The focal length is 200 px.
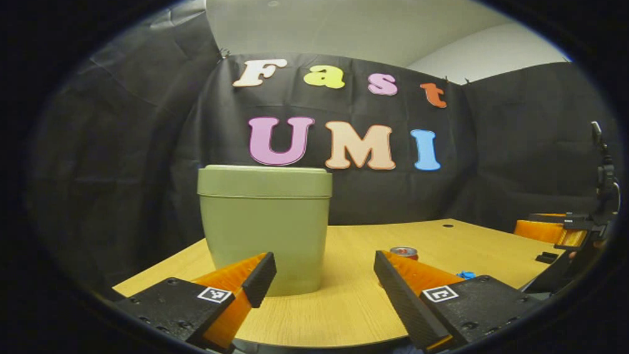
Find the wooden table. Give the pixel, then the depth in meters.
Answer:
(358, 306), 0.269 meters

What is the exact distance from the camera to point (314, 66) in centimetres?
96.5

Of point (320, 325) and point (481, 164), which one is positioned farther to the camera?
point (481, 164)

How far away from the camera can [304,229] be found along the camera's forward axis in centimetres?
27.6

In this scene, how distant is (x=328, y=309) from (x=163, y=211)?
38.95 inches

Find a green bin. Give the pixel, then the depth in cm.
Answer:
(265, 225), 25.9 cm

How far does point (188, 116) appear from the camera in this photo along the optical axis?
86.3 cm

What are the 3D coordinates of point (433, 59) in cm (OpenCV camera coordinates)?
(131.1, -152.6, 153.0)

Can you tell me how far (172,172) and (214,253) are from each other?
858mm

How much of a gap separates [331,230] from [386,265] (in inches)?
28.06

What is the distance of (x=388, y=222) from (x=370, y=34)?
6.578 feet

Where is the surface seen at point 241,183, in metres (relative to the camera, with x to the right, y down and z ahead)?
(-0.096, 0.009, 0.244)

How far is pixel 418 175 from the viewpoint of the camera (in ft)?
2.973

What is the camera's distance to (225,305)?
2.54 inches

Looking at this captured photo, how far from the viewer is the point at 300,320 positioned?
23.1cm

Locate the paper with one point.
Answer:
[464, 275]

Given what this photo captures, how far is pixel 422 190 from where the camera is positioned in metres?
0.900

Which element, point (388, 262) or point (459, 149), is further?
point (459, 149)

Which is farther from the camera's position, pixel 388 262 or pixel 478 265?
pixel 478 265

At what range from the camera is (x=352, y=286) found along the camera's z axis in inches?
13.49
